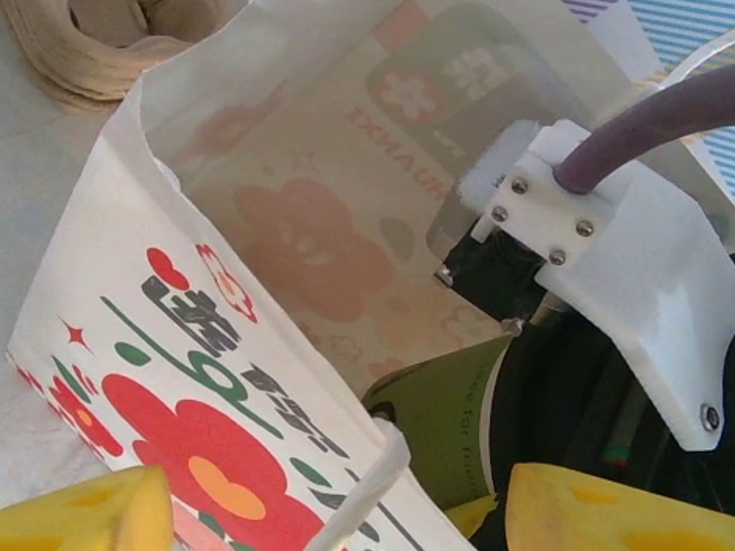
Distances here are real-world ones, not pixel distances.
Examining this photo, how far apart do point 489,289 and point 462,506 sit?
0.253ft

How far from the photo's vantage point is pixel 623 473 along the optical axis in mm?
135

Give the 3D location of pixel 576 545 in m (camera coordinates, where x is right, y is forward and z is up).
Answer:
(0.024, 0.071, -0.030)

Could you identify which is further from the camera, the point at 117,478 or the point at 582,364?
the point at 582,364

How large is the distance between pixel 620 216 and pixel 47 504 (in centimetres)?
12.1

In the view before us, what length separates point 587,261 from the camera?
0.129 meters

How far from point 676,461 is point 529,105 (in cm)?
10.7

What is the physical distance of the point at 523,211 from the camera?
0.129m

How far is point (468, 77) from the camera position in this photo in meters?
0.193

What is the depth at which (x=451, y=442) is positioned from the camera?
0.195 m

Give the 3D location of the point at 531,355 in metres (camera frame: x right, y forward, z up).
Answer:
(0.045, 0.174, -0.022)

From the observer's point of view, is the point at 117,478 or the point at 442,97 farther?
the point at 442,97

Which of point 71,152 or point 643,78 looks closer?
point 71,152

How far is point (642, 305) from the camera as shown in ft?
0.435

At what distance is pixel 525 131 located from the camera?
0.501ft

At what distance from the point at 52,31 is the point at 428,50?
0.622 feet

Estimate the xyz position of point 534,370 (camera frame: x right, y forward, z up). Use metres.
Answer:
(0.046, 0.173, -0.026)

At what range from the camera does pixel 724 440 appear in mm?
138

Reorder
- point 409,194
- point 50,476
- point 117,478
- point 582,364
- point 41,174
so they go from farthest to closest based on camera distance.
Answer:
1. point 41,174
2. point 50,476
3. point 409,194
4. point 582,364
5. point 117,478

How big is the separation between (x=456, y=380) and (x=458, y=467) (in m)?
0.031

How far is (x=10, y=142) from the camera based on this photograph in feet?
1.078

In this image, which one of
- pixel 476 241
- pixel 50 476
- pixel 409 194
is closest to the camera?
pixel 476 241

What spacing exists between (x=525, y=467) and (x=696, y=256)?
3.52 inches
